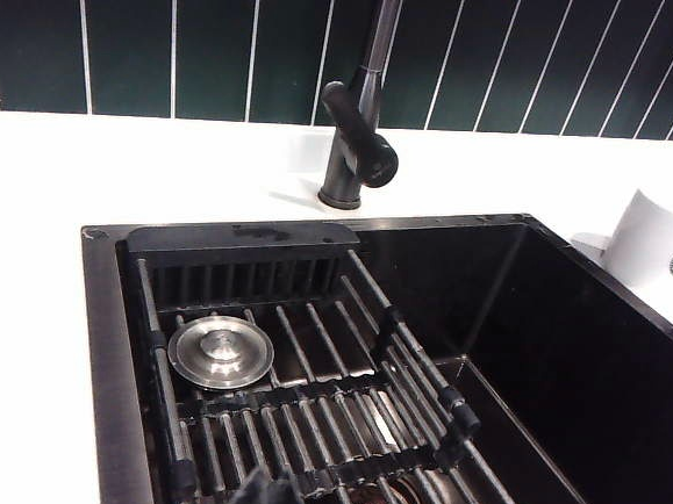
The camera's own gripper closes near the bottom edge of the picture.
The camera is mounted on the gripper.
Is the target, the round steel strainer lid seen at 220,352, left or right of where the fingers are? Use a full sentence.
Measured against the claw, the round steel strainer lid seen at 220,352 lies left.

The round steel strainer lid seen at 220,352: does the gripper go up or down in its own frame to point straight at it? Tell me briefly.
Move the gripper down.

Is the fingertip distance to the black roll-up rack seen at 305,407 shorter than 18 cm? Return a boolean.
False

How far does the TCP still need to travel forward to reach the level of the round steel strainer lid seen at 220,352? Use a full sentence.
The forward distance from the fingertips along the tool axis to the round steel strainer lid seen at 220,352 is 28 cm.

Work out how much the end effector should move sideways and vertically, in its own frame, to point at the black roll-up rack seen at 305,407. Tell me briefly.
It's 1 cm left and 21 cm down.

